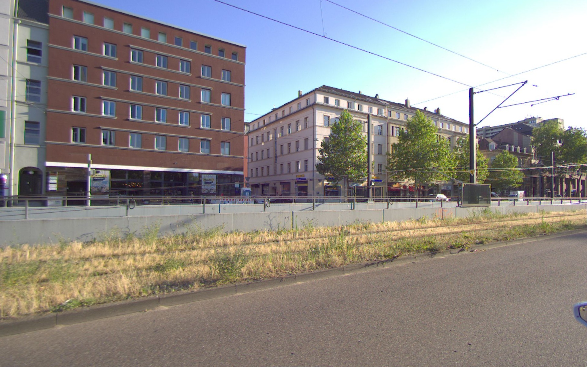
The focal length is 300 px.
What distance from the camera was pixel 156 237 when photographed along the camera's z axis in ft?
26.1

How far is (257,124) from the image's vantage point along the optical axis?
66.6 meters

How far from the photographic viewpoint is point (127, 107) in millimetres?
33506

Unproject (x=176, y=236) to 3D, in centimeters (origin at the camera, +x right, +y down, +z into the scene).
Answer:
(-326, 133, 823)

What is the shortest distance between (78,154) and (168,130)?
9.28 meters

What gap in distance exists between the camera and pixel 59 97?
99.5 feet

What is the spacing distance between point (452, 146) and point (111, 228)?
6150 centimetres

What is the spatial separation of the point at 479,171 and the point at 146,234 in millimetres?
62377

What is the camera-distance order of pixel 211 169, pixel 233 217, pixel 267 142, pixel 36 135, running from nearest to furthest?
pixel 233 217
pixel 36 135
pixel 211 169
pixel 267 142

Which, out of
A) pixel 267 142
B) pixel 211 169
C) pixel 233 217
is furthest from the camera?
pixel 267 142

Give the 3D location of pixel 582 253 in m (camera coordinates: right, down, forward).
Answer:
(6.89, 1.56, 7.23)

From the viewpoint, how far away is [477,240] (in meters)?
8.02

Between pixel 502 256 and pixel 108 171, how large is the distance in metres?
36.0

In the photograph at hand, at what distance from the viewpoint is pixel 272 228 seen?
10.0 metres

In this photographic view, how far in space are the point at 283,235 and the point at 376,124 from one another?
4930 centimetres

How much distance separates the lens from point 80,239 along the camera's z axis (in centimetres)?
719

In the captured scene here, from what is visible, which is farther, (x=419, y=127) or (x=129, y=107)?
(x=419, y=127)

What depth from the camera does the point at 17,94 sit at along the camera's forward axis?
94.7ft

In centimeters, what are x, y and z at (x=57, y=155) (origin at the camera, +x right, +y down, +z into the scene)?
(-2390, -290, 3021)

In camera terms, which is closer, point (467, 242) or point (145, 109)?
point (467, 242)

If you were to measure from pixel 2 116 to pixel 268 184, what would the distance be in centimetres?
3811

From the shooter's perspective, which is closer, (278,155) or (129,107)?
(129,107)

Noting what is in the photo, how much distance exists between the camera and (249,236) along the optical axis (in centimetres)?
839
